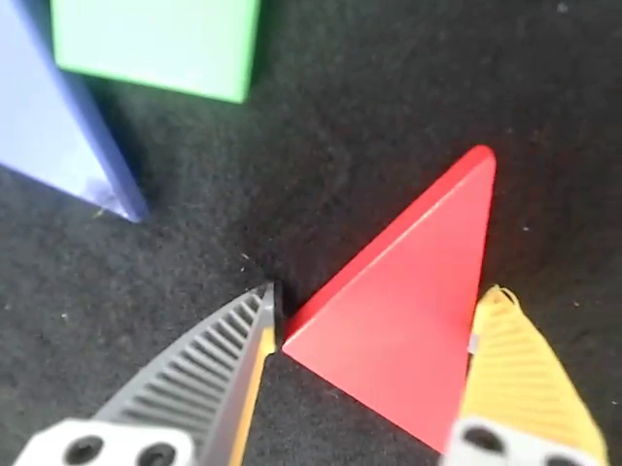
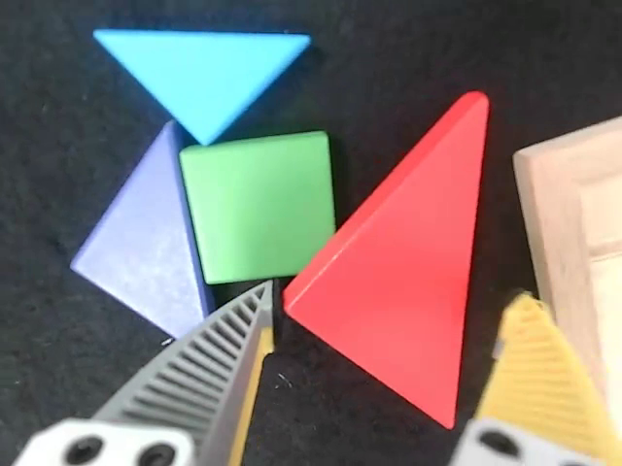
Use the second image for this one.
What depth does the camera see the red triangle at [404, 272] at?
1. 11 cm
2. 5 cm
1
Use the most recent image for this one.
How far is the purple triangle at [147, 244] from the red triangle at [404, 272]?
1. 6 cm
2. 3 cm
1
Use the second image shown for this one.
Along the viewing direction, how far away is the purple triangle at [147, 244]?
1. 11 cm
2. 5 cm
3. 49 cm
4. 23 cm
1
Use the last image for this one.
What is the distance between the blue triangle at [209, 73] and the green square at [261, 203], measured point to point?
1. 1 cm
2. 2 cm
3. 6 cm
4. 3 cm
4
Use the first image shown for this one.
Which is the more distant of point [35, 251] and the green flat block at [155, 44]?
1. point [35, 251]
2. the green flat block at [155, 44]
1
